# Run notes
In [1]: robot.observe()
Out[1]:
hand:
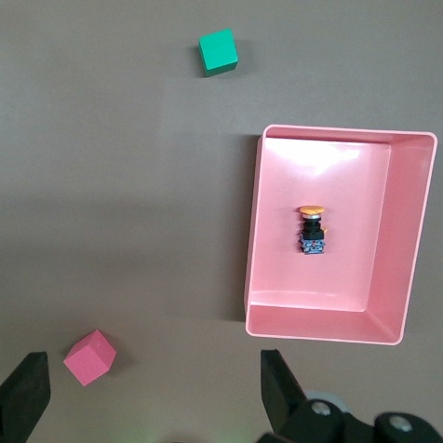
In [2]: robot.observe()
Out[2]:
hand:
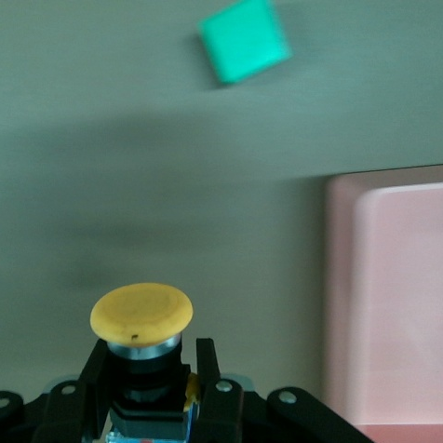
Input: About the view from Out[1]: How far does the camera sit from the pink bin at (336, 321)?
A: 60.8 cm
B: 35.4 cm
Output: A
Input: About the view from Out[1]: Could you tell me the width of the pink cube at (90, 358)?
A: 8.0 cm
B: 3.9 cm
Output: A
